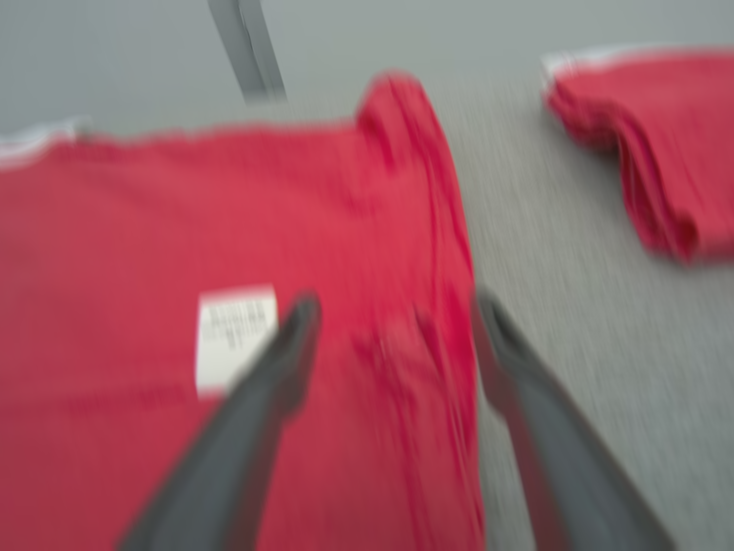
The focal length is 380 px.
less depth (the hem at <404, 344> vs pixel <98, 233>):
hem at <404, 344>
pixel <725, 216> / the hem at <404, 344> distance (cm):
12.7
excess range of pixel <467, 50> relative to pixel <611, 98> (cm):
38.4
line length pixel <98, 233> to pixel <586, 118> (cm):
25.3
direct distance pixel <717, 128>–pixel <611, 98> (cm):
4.6
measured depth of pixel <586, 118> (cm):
17.9
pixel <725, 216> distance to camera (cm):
13.1
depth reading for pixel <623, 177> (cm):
16.9
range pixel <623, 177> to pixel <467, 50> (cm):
48.7
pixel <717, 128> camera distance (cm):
14.6
